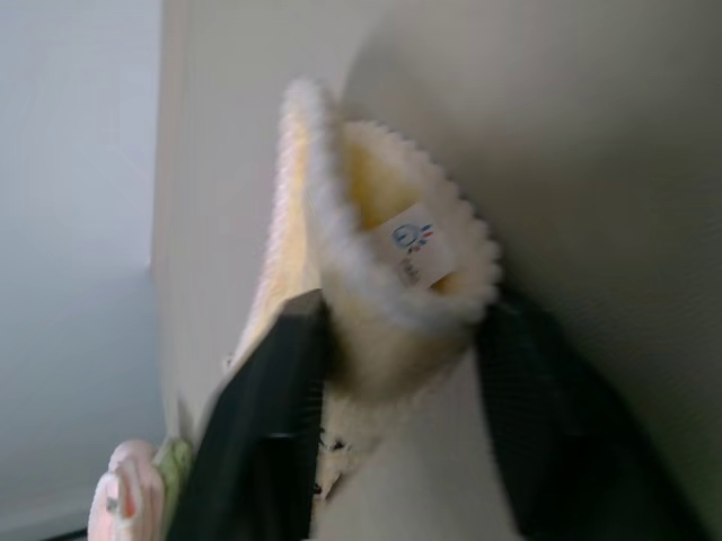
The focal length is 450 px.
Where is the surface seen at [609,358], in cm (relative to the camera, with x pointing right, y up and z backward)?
(4.3, -1.5, -7.5)

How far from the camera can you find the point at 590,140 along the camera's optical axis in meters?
0.074

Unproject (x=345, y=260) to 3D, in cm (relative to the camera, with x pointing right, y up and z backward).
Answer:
(-0.2, 0.1, -7.9)

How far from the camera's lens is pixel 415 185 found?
93 mm

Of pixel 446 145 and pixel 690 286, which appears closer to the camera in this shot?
pixel 690 286

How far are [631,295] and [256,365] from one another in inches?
2.41

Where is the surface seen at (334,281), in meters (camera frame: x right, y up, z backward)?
(-0.004, -0.002, -0.081)

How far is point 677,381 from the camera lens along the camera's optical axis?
0.222 ft

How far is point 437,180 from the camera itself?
93 mm

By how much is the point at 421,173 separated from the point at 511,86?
2.4 centimetres

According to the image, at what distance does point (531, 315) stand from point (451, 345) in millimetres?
14

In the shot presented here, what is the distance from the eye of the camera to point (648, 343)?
0.231ft

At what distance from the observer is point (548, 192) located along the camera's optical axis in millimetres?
81

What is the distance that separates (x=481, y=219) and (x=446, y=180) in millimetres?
11

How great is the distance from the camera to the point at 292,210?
14.7 cm

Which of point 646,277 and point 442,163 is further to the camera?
point 442,163

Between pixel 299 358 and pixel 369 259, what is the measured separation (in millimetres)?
21

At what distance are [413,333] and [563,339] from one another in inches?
0.88

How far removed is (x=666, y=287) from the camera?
0.068 metres

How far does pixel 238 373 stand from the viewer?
0.227ft
